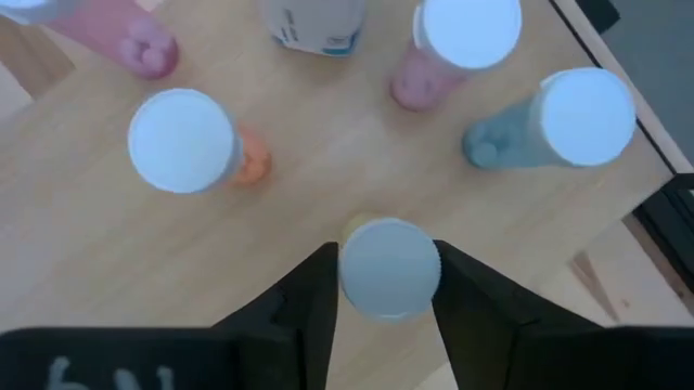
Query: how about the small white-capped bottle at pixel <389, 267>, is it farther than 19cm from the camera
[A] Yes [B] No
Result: B
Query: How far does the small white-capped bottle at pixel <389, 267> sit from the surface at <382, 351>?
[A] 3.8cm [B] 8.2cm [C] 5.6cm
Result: B
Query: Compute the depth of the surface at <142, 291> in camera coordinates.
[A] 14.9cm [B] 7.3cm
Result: A
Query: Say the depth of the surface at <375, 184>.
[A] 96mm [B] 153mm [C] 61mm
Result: B
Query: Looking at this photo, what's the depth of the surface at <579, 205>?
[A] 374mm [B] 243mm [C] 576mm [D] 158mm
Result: D
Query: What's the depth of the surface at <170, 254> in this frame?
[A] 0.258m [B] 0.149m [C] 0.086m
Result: B
